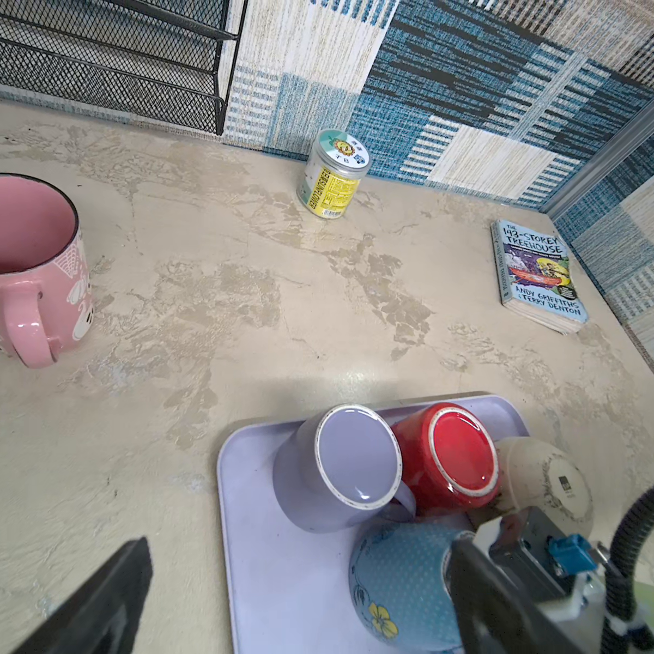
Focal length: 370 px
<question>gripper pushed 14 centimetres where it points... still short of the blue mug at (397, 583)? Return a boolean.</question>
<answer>false</answer>
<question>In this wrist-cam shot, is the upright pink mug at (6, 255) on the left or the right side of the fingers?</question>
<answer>With respect to the fingers, the upright pink mug at (6, 255) is located on the left.</answer>
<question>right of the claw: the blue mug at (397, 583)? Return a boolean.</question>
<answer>true</answer>
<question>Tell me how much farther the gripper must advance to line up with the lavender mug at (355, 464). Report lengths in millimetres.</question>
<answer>Projected onto the approach axis, the distance from the fingertips to the lavender mug at (355, 464) comes to 137 millimetres.</answer>
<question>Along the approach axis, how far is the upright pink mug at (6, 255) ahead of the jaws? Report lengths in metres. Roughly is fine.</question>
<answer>Along where the gripper points, the separation between its tips and the upright pink mug at (6, 255) is 0.24 metres.</answer>
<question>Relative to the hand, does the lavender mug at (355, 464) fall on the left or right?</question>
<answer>In this image, the lavender mug at (355, 464) sits on the gripper's right.</answer>
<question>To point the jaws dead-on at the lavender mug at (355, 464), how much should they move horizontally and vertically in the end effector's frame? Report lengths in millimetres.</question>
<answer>The sideways and vertical offset from the gripper's axis to the lavender mug at (355, 464) is 44 millimetres to the right and 129 millimetres down.</answer>
